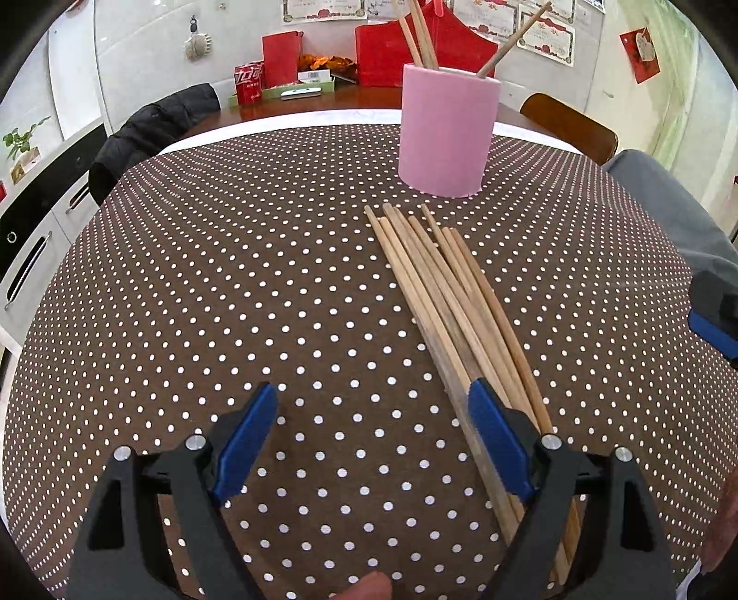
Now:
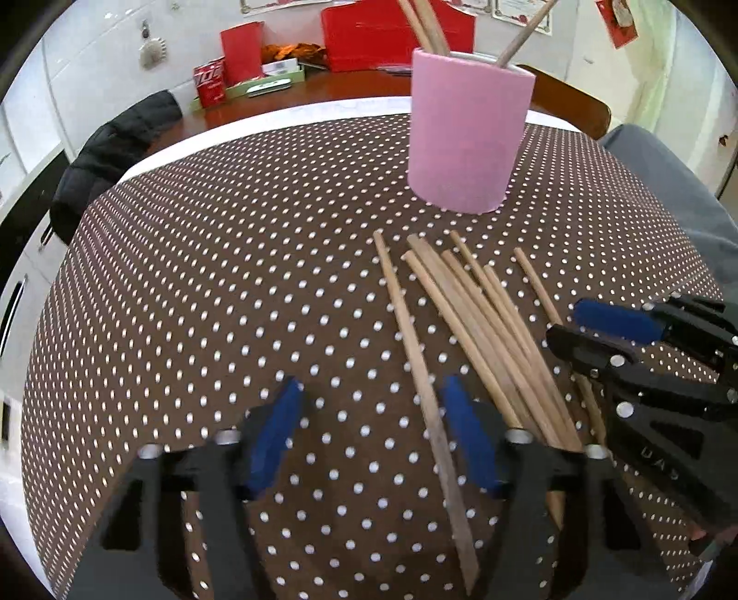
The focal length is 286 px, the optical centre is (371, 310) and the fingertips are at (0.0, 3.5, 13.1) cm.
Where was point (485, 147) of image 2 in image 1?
[461, 143]
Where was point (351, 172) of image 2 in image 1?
[355, 167]
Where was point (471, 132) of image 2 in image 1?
[449, 131]
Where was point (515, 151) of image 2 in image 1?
[493, 152]
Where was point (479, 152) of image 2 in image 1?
[455, 147]
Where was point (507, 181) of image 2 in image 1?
[482, 174]
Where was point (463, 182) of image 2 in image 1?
[438, 169]
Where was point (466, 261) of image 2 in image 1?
[429, 226]
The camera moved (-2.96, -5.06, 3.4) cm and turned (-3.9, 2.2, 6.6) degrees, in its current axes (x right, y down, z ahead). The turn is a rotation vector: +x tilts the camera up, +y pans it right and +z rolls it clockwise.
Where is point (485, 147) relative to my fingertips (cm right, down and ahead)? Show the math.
Same point in image 1: (461, 143)
Lens distortion: too large to triangulate
Depth ≈ 14.5 cm
Right of the camera ≈ 7.0 cm
Down from the camera ≈ -10.0 cm
Offset = (right, down, depth) - fingertips = (7.0, -10.0, 14.5) - (0.0, 3.5, 13.1) = (7.0, -13.5, 1.4) cm
Would the fingertips close on that exact spot? no
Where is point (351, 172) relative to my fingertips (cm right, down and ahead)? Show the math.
Same point in image 1: (355, 167)
Lens distortion: too large to triangulate
Depth ≈ 22.2 cm
Right of the camera ≈ -1.7 cm
Down from the camera ≈ -11.7 cm
Offset = (right, down, depth) - fingertips = (-1.7, -11.7, 22.2) - (0.0, 3.5, 13.1) = (-1.7, -15.2, 9.1) cm
Would the fingertips close on that exact spot? no
